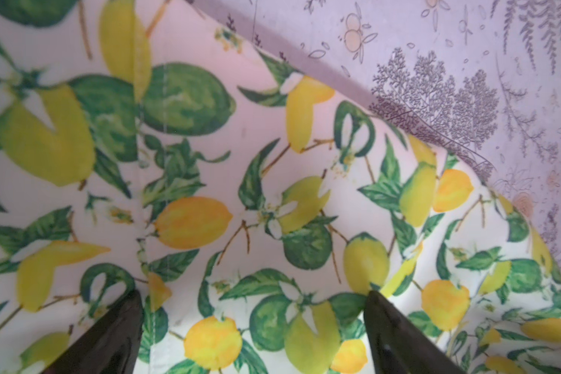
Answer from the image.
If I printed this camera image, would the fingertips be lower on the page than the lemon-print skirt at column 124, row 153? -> Yes.
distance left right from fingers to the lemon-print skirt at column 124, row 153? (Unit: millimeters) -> 42 mm left.
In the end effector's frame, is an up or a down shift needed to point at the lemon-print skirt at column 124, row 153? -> Up.
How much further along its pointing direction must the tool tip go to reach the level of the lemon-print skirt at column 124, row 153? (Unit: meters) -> Approximately 0.010 m.
